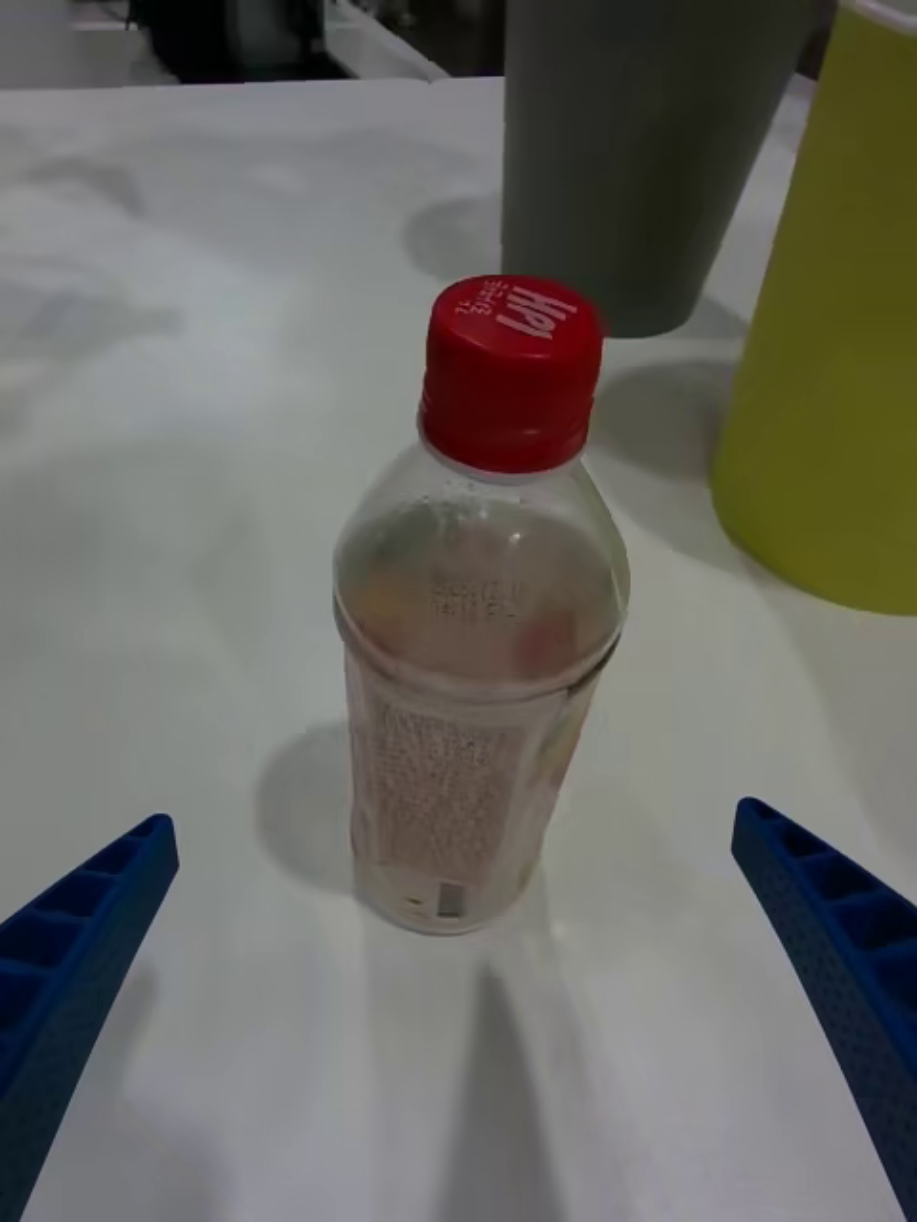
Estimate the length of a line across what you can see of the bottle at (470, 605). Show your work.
Actual size: about 6.4 cm
Endpoints: (335, 605), (625, 605)
Size in pixels = 625 - 335 = 290 px
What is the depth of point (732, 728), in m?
0.327
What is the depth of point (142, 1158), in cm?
21.1
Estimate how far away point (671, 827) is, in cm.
29.4
